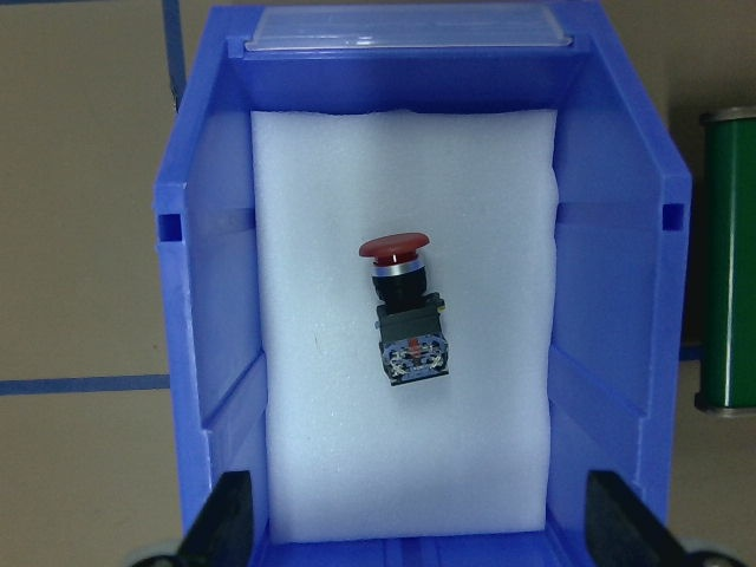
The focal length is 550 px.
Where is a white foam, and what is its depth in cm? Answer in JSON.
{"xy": [437, 455], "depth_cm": 33.6}
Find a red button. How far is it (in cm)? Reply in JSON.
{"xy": [395, 248], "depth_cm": 28.0}
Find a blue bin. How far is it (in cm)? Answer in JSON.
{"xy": [620, 230], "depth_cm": 24.0}
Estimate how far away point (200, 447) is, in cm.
22.1
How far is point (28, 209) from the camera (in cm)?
33.8
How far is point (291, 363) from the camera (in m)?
0.326
